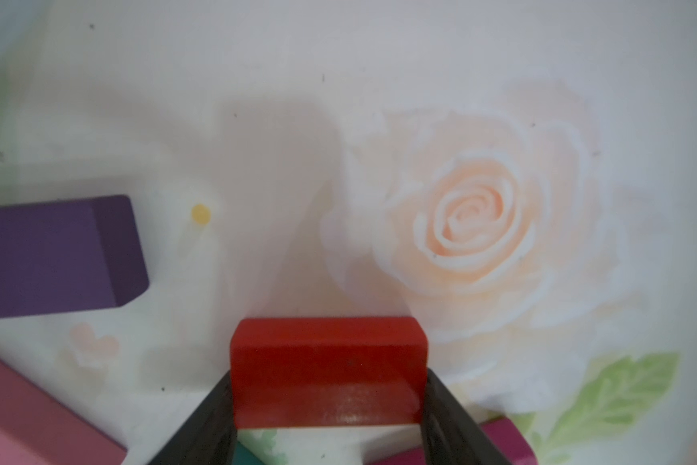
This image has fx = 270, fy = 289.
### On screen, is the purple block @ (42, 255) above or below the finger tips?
Above

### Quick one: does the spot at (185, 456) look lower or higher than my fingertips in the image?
Lower

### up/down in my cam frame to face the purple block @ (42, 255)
Up

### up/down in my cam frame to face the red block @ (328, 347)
Up

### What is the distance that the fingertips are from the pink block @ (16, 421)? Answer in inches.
4.0 inches

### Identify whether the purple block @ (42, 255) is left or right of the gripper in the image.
Left

